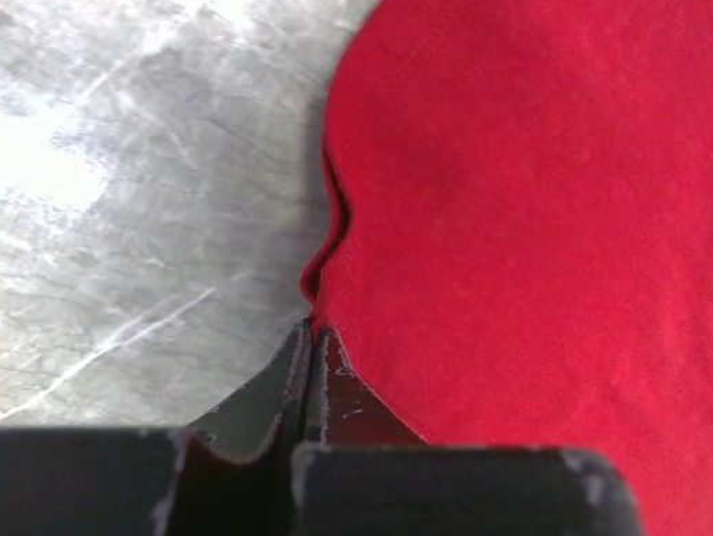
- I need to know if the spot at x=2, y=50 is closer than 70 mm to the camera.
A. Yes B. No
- B
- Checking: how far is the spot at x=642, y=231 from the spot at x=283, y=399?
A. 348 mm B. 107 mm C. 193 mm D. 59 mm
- C
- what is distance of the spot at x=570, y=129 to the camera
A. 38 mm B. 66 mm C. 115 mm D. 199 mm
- D
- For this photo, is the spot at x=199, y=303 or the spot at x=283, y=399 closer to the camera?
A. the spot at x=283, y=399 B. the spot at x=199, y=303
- A
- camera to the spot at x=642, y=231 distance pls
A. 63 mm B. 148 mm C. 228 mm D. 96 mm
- C
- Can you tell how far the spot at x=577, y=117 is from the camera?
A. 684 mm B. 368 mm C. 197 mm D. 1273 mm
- C
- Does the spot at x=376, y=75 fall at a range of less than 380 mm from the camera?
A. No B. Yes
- B
